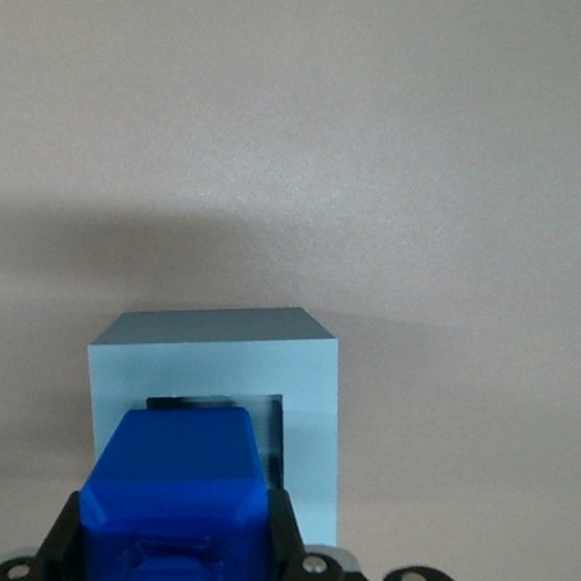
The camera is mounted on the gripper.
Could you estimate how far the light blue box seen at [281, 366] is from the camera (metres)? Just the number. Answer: 0.194
